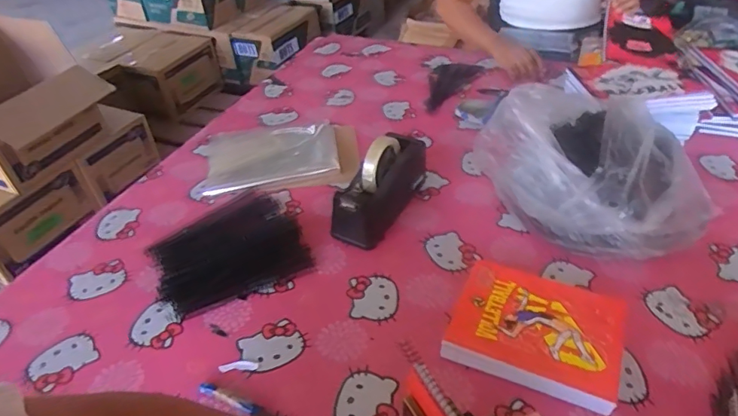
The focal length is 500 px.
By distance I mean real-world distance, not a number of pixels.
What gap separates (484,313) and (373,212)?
0.819ft

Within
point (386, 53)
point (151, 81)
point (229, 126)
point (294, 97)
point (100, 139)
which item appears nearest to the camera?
point (229, 126)

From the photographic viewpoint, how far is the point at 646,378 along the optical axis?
61.2cm

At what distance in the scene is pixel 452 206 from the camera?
885 mm

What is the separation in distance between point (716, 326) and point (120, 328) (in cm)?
82.1

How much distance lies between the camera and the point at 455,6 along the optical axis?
4.405 ft

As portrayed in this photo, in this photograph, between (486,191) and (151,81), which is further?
(151,81)

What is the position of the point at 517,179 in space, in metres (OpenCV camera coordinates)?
(0.236, -0.045, 0.787)

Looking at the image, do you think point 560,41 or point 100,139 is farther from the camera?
point 100,139

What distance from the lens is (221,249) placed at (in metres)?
0.791

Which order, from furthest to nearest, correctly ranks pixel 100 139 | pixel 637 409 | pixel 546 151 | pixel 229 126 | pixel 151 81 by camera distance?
pixel 151 81 → pixel 100 139 → pixel 229 126 → pixel 546 151 → pixel 637 409

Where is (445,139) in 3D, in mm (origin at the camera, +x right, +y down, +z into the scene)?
(165, -149, 1070)

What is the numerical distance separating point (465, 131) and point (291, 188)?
40.1cm

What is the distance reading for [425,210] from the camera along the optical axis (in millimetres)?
874

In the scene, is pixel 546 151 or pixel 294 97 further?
pixel 294 97

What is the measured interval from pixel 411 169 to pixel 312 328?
1.025 feet

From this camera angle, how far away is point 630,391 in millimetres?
600

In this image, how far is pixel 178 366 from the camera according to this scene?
672 millimetres

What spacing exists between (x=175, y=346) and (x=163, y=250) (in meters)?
0.181

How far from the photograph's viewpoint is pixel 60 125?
1.818 meters

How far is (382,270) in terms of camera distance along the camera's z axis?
2.531 ft

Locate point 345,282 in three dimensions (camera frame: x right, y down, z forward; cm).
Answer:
(-3.5, 11.2, 75.4)

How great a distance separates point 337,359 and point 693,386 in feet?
1.434
